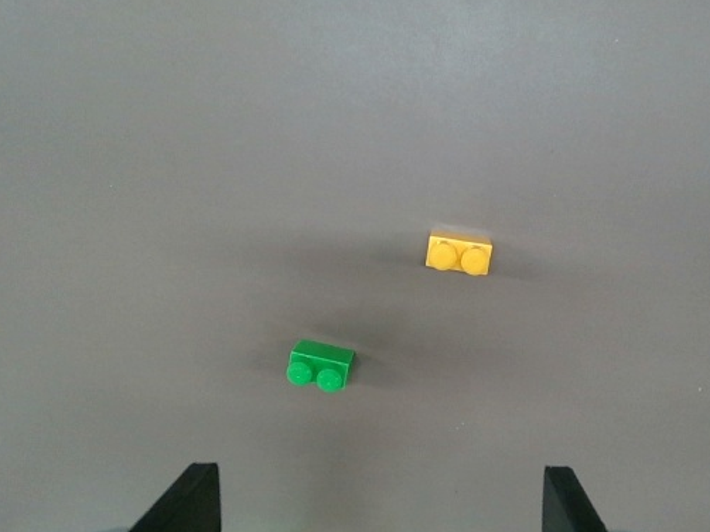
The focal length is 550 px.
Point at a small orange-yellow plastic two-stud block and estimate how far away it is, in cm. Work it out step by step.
Pixel: (450, 251)
Edge pixels: (429, 249), (489, 258)
Span in the image = sqrt((489 - 429)**2 + (258 - 249)**2) = 61 px
Real span ~ 6.0 cm
Distance from the camera = focal length * real span / span in the image = 550 * 6.0 / 61 = 54.1 cm
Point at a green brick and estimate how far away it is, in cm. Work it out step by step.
Pixel: (316, 362)
Edge pixels: (290, 359), (348, 373)
Span in the image = sqrt((348 - 290)**2 + (373 - 359)**2) = 60 px
Real span ~ 6.3 cm
Distance from the camera = focal length * real span / span in the image = 550 * 6.3 / 60 = 57.8 cm
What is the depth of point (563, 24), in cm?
52.0
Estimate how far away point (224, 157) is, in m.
0.567
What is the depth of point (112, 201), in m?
0.584
